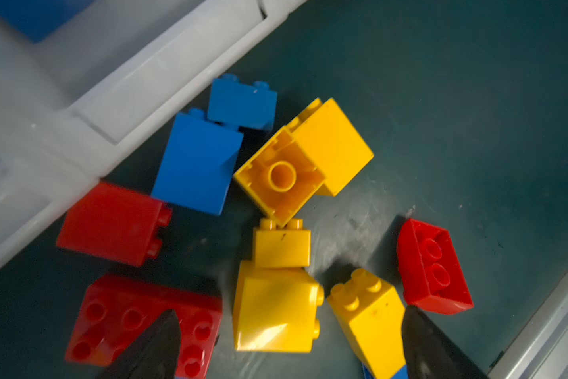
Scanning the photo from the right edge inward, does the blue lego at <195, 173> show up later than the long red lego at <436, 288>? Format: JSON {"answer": "yes"}
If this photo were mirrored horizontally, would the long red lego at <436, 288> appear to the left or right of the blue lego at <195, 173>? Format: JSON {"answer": "left"}
